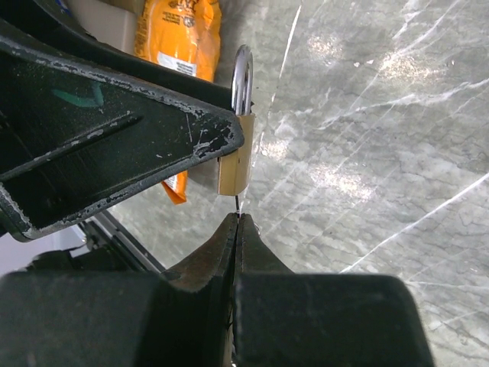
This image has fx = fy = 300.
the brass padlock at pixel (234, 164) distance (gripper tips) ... 4 centimeters
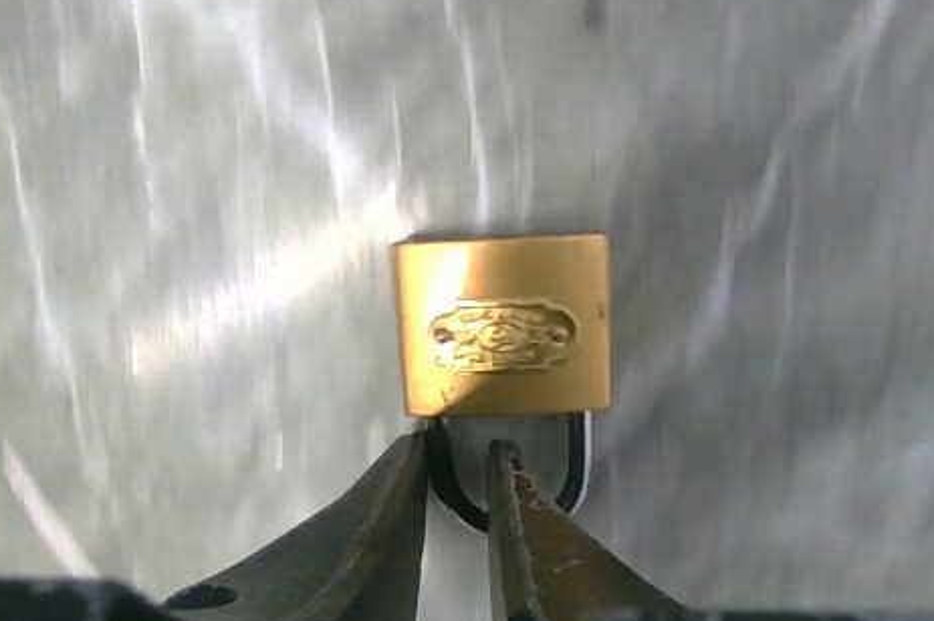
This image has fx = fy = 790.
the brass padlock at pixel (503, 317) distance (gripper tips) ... 3 centimeters
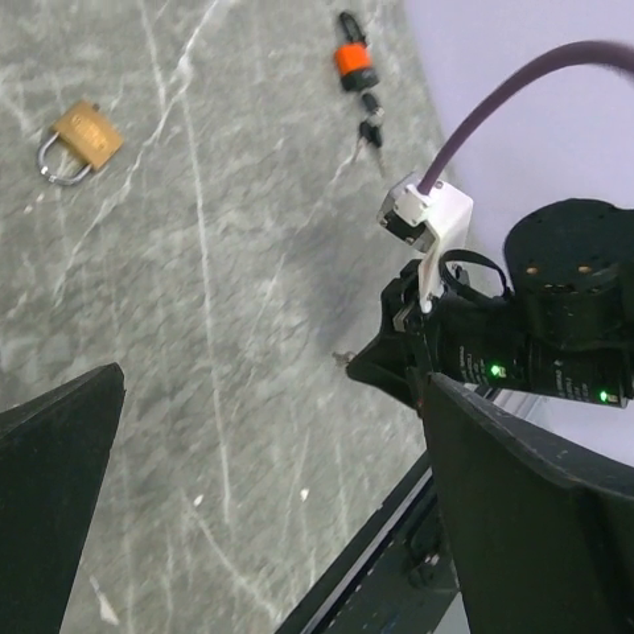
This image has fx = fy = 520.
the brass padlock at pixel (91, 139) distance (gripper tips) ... 26 centimeters
